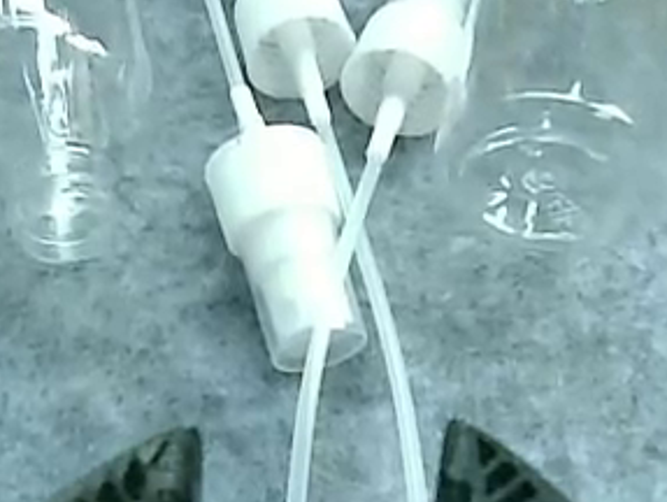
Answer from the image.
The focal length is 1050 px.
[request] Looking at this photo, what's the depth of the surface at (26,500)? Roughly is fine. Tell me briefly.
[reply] The surface at (26,500) appears at a camera distance of 17 centimetres.
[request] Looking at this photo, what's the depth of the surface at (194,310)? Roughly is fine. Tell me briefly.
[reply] The surface at (194,310) appears at a camera distance of 19 centimetres.
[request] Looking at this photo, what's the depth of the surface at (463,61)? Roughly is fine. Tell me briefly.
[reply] The surface at (463,61) appears at a camera distance of 21 centimetres.
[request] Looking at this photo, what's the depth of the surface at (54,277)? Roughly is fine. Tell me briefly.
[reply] The surface at (54,277) appears at a camera distance of 20 centimetres.
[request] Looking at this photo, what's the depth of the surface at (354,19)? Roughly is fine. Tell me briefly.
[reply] The surface at (354,19) appears at a camera distance of 24 centimetres.
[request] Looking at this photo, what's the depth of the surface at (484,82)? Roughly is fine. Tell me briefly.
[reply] The surface at (484,82) appears at a camera distance of 23 centimetres.
